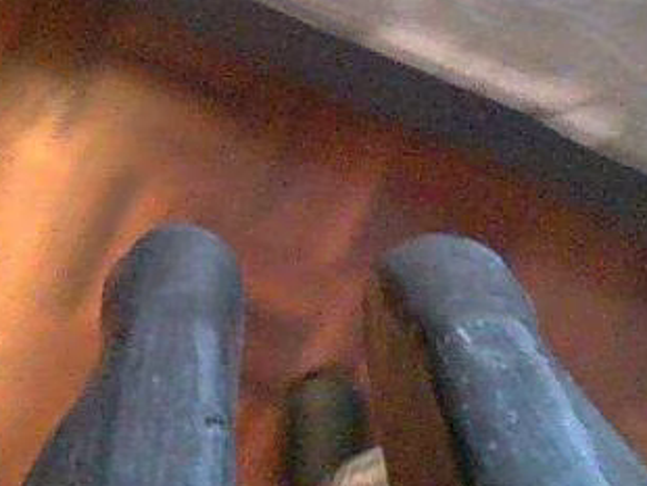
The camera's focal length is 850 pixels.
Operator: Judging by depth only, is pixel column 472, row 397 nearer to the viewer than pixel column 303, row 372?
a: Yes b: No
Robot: a
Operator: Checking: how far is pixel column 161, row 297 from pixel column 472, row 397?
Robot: 3.1cm
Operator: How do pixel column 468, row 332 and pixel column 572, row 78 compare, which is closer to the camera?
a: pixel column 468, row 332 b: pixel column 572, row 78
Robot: a
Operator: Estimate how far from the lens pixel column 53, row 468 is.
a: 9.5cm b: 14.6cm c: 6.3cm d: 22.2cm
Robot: c
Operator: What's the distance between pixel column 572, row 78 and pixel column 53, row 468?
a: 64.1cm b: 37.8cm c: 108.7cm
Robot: b
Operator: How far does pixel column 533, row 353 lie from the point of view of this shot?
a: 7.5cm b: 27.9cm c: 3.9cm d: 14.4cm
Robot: a
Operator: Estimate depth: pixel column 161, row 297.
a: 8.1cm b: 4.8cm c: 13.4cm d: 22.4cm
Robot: a
